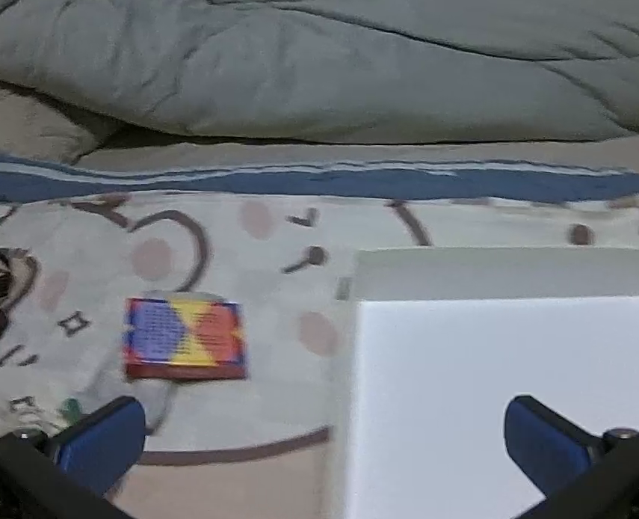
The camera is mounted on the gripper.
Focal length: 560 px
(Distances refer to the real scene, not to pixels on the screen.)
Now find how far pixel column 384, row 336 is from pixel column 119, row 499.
9.0 in

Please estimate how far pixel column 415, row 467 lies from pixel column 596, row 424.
5.1 in

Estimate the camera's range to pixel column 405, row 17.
25.7 in

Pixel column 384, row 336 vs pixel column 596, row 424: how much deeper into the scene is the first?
3.5 in

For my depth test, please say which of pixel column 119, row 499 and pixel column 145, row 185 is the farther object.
Pixel column 145, row 185

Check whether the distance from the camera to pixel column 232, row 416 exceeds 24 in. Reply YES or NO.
NO

